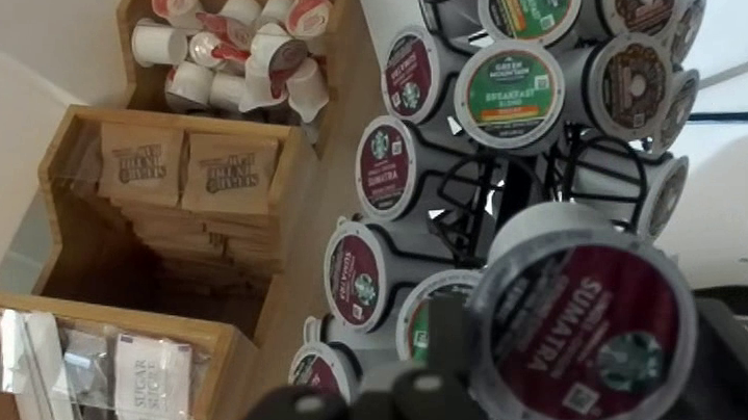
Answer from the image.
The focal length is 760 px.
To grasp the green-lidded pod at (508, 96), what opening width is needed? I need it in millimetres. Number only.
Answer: 50
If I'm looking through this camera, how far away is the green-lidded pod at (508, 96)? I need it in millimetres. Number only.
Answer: 346
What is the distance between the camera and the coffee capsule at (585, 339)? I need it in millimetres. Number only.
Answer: 155
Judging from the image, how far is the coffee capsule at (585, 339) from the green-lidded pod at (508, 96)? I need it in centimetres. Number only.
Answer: 21.2
